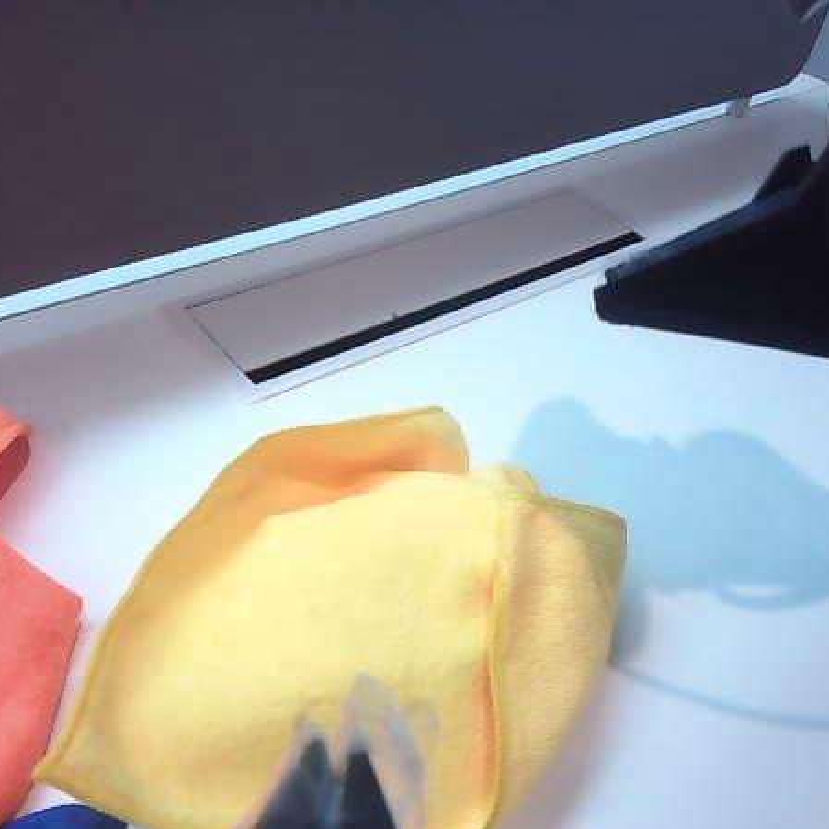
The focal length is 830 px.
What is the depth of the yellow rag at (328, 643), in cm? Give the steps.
Physical size ≈ 17.1 cm
Edges: (156, 546), (542, 763)
Size in the image = √((542 - 156)² + (763 - 546)²) = 443 px
Depth = focal length · physical size / size in the image = 830 · 17.1 / 443 = 32.0 cm
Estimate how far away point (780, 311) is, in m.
0.23
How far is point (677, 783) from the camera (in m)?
0.35
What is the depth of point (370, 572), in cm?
33.6
